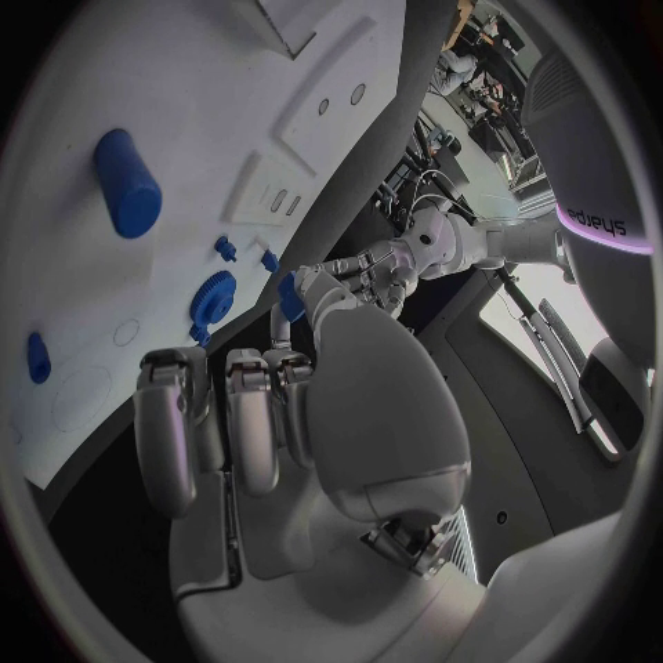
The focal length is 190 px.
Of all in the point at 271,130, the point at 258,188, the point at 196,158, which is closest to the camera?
the point at 196,158

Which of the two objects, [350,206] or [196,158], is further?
[350,206]

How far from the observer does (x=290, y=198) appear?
7.31 inches

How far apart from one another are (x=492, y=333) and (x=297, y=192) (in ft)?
8.205

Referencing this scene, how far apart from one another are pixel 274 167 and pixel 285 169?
0.058 feet

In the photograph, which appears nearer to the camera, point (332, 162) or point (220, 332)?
point (332, 162)

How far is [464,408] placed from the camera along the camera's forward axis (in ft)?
5.015

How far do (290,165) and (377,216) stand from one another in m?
1.314

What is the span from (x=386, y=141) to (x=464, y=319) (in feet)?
8.582

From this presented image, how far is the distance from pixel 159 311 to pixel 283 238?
193 millimetres

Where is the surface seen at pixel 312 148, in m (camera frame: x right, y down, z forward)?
(-0.013, -0.142, 0.148)

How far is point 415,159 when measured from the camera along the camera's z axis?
2.147 feet

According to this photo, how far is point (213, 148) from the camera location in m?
0.076

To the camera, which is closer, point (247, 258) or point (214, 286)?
point (214, 286)

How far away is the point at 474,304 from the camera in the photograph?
85.02 inches

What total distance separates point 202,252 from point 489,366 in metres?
2.344

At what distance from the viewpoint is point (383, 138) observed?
29.2 centimetres

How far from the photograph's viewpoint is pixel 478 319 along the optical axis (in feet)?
6.442

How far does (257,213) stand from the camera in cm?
15.4

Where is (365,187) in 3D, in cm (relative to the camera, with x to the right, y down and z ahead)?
(11.2, -33.0, 46.6)

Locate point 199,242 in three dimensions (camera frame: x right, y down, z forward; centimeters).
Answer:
(-9.9, -5.5, 11.9)

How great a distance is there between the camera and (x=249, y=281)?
25.9cm

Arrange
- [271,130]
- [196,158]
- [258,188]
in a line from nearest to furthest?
[196,158]
[271,130]
[258,188]
